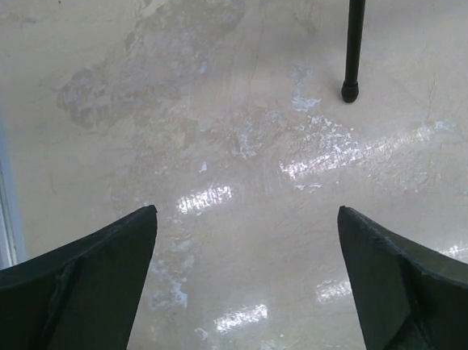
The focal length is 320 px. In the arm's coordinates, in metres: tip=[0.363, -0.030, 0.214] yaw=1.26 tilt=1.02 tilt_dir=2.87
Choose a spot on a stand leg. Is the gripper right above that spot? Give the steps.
Stand leg: pixel (351, 84)
Going straight down, the gripper lands at: (265, 213)
Error right in the picture ≈ 0.092 m
Error up in the picture ≈ 0.135 m
Picture right, in the arm's axes = (cos(yaw), sin(yaw)) = (cos(1.26), sin(1.26)) = (0.306, 0.952)
Picture up, in the arm's axes = (-sin(yaw), cos(yaw)) = (-0.952, 0.306)
Move = error right × picture right + error up × picture up = 0.092 × (0.306, 0.952) + 0.135 × (-0.952, 0.306) = (-0.100, 0.129) m
Target = tip + move = (0.363, -0.030) + (-0.100, 0.129) = (0.263, 0.099) m
Distance to move = √((-0.100)² + 0.129²) = 0.163 m
Lined up (within 0.02 m)? 0.163 ≥ 0.02, so no
